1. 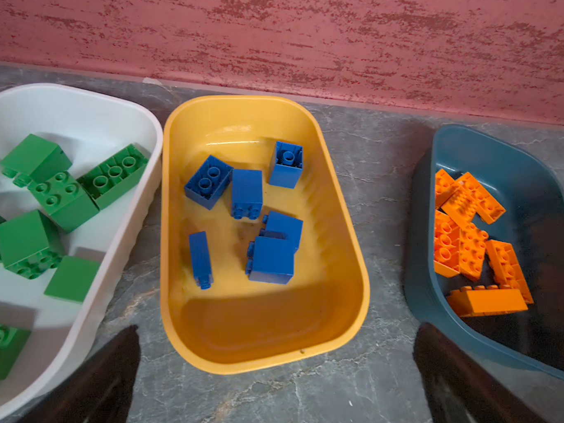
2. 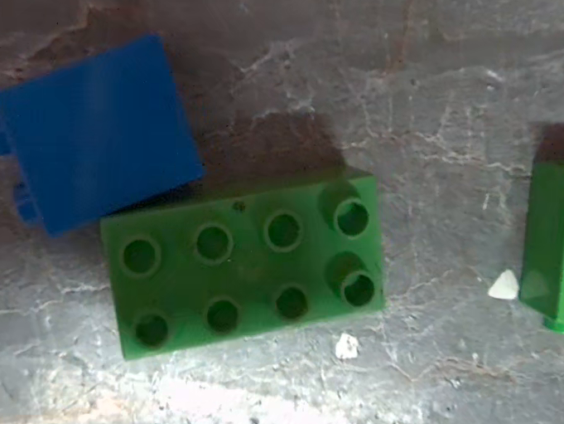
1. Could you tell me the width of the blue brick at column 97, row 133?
Something like 3.8 cm.
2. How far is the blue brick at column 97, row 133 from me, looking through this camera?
12.4 cm from the camera.
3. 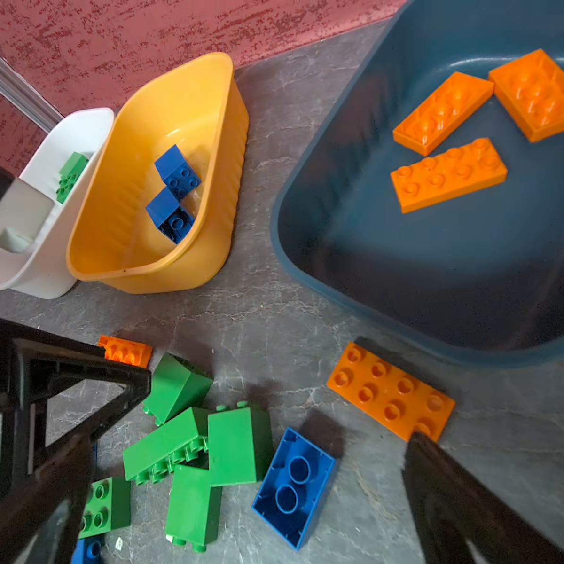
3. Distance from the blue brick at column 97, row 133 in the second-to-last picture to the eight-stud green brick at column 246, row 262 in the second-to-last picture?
Just about 4.3 cm.
